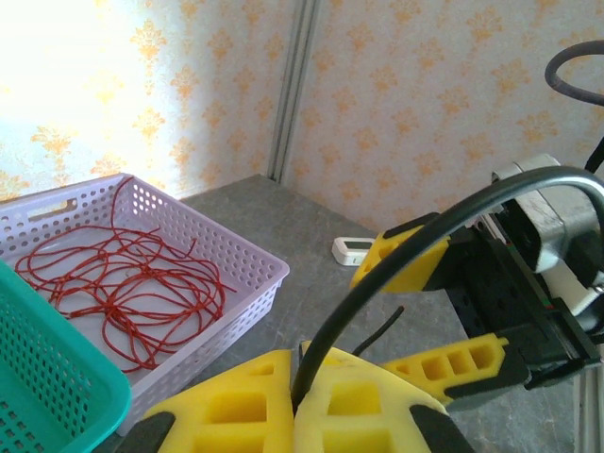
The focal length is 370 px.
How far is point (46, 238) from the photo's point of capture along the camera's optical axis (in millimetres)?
527

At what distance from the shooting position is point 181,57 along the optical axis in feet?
1.953

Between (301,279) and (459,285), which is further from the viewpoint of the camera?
(301,279)

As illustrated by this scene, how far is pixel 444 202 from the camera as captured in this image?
73.2 centimetres

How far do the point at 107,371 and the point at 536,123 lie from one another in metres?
0.687

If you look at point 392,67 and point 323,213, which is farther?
point 323,213

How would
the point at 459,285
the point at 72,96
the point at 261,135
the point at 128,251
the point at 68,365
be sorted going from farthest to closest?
the point at 261,135 → the point at 128,251 → the point at 72,96 → the point at 68,365 → the point at 459,285

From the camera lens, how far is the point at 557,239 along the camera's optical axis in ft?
0.491

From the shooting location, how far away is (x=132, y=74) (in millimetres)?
544

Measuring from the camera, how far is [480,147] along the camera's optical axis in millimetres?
662

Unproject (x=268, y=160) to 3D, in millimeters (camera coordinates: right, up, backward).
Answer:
(-71, 164, -916)

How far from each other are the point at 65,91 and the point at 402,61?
1.834ft

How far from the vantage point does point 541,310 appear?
18.6cm

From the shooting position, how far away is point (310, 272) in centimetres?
61.9

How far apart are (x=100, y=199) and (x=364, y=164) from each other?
51.8cm

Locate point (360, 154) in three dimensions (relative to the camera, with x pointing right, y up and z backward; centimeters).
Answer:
(13.6, 15.9, -80.6)

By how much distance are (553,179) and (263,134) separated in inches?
32.42
